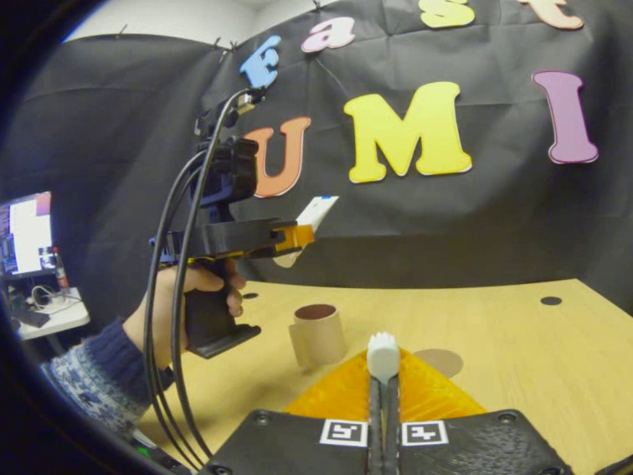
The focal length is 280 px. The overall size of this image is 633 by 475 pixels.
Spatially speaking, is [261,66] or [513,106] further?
[261,66]

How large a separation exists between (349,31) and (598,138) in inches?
38.52

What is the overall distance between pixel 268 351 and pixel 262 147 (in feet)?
2.739

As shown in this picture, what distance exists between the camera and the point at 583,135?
35.8 cm

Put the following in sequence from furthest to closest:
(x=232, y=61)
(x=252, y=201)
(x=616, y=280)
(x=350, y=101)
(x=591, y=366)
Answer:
(x=232, y=61) > (x=252, y=201) > (x=350, y=101) > (x=616, y=280) > (x=591, y=366)

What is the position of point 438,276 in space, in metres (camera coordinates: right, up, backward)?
(0.334, -0.129, -0.686)

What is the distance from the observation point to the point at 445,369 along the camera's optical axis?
1.100 feet

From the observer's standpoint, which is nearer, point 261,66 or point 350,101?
point 350,101

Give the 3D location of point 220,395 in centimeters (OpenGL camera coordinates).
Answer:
(-18.1, -28.8, -35.3)

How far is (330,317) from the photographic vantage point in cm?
41.0

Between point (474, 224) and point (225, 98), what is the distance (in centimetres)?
130.9

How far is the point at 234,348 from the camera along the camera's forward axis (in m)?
0.521

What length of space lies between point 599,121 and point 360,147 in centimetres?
71.3

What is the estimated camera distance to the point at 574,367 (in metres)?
0.207

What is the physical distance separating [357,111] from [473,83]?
1.223 ft

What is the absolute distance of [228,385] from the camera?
38.2 centimetres

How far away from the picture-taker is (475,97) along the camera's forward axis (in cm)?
53.7

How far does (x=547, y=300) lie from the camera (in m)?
0.436

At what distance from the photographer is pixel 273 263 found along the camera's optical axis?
3.259 feet

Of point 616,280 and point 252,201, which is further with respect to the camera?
point 252,201

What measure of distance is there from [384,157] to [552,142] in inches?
18.53

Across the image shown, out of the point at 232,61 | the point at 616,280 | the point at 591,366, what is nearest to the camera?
the point at 591,366

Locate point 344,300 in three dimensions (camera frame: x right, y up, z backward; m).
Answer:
(0.072, -0.199, -0.731)
